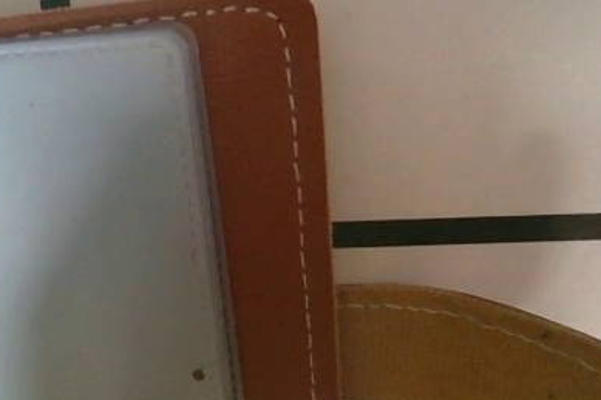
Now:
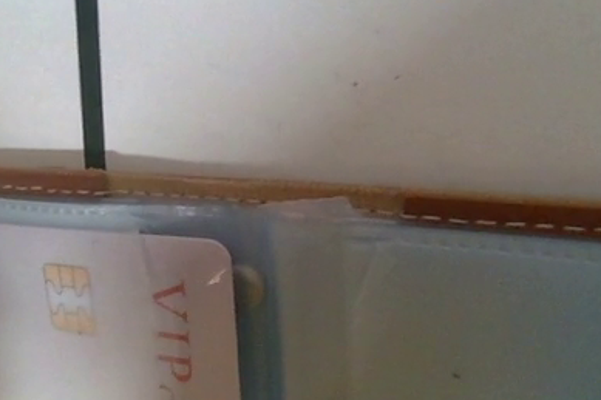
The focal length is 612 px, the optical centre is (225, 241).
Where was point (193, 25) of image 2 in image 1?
out of view
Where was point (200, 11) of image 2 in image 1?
out of view
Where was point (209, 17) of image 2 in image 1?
out of view
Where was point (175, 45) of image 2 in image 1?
out of view
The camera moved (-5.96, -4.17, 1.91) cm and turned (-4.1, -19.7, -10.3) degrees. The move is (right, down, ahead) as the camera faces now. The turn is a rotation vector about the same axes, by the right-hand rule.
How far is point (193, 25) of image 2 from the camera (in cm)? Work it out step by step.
Match in image 1: out of view, so can't triangulate
Depth ~ 8.2 cm
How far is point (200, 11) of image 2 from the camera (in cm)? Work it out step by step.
Match in image 1: out of view, so can't triangulate
Depth ~ 8.1 cm
